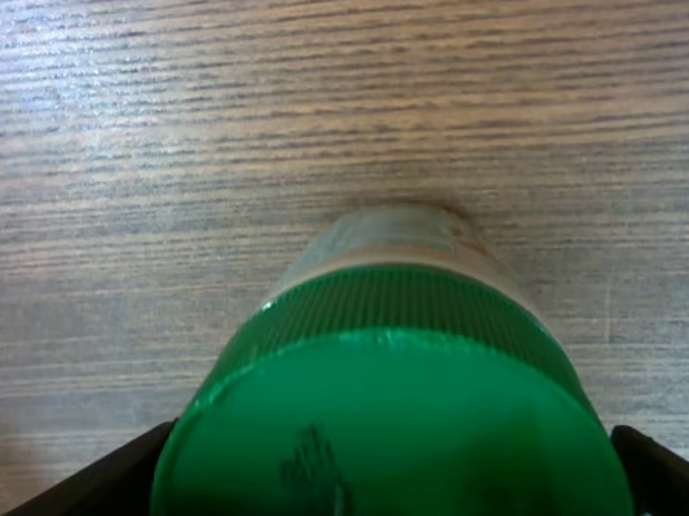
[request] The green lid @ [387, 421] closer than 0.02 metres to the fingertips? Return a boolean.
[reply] False
